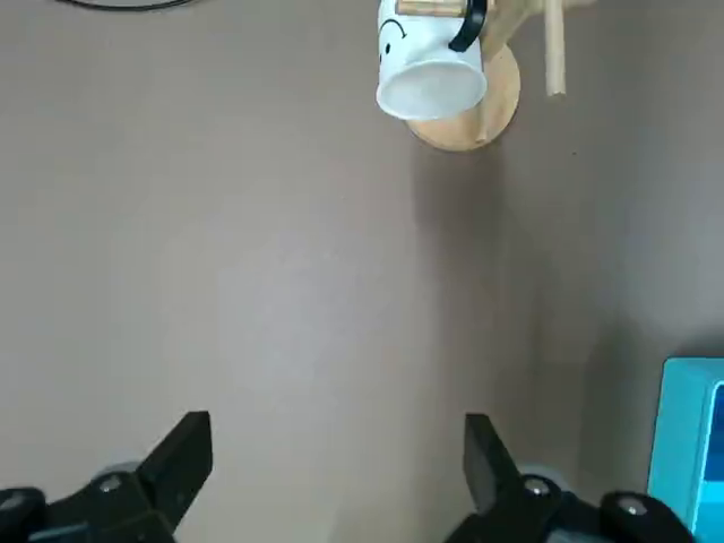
| end-effector offset to the white mug at x=431, y=82 | 6 centimetres to the right / 19 centimetres up / 24 centimetres forward |
